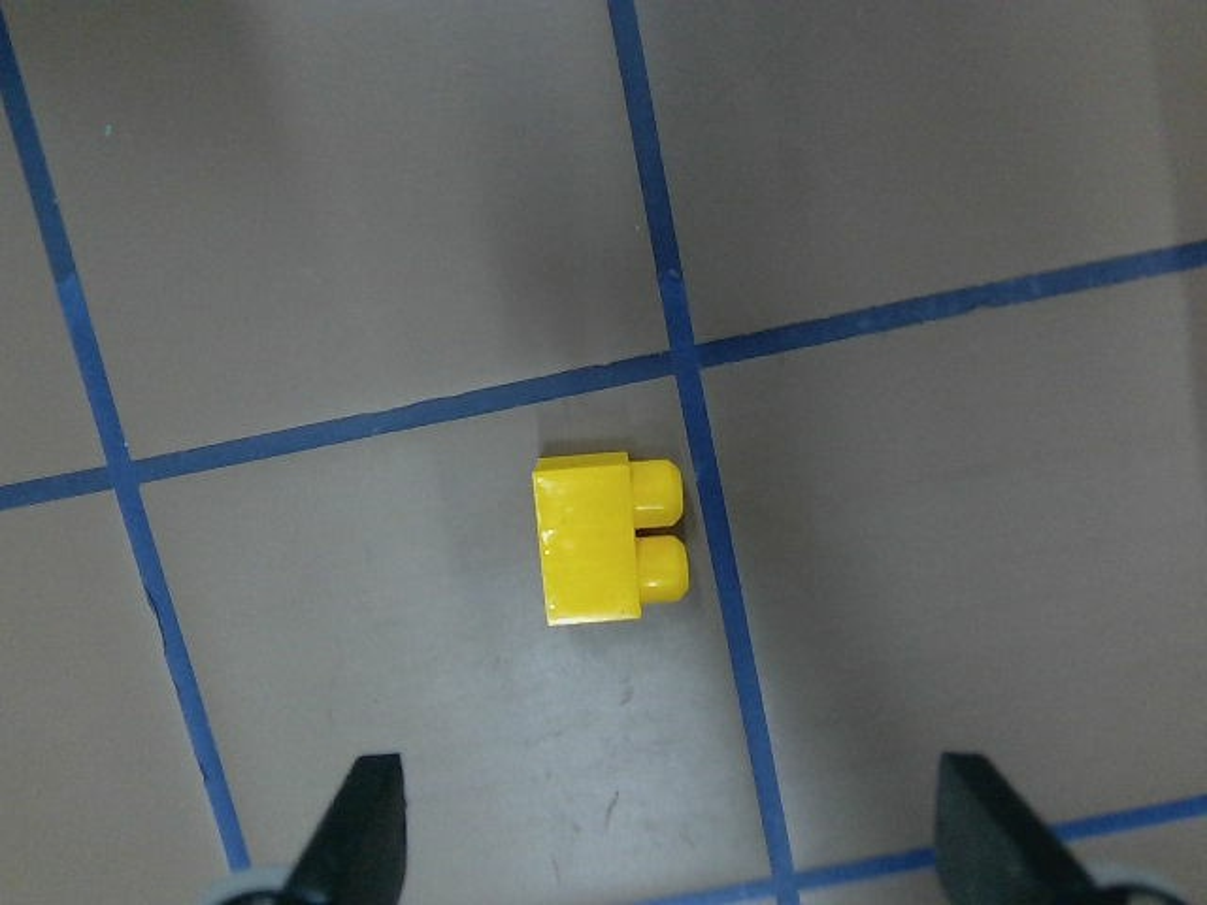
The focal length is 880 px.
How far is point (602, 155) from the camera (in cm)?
34.3
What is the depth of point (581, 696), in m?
0.40
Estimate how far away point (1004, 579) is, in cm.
38.0
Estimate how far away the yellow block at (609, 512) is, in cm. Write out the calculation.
Physical size ≈ 6.8 cm
Opposite edges: (605, 453), (617, 618)
Size in the image = sqrt((617 - 605)^2 + (618 - 453)^2) = 165 px
Depth = focal length * physical size / size in the image = 880 * 6.8 / 165 = 36.3 cm
